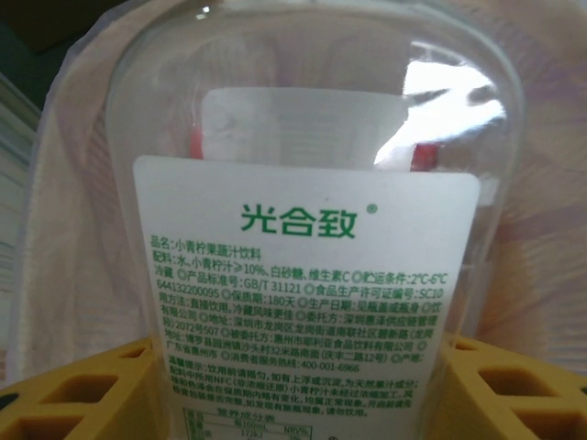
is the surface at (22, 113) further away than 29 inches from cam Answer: No
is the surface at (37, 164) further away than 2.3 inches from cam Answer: Yes
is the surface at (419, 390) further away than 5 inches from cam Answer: No
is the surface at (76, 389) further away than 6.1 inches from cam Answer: No
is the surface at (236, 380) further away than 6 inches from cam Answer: No
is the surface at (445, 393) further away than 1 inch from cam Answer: Yes
